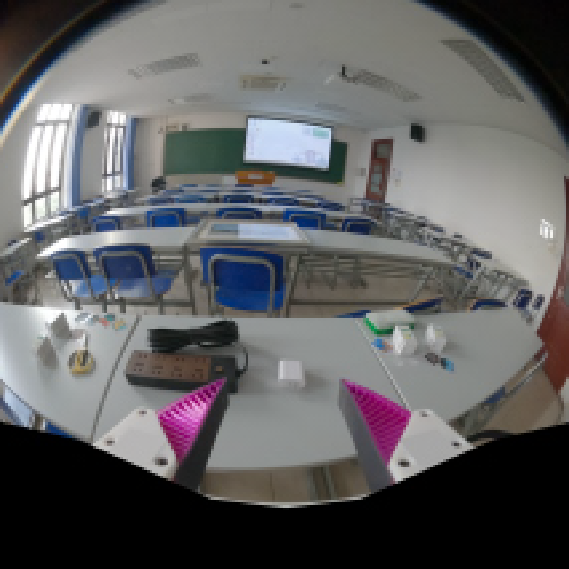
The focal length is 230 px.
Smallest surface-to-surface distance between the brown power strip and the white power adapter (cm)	7.9
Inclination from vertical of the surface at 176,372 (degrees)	89
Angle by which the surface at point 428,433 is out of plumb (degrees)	62
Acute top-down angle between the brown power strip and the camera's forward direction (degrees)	79
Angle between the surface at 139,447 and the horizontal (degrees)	26
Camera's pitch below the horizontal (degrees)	28
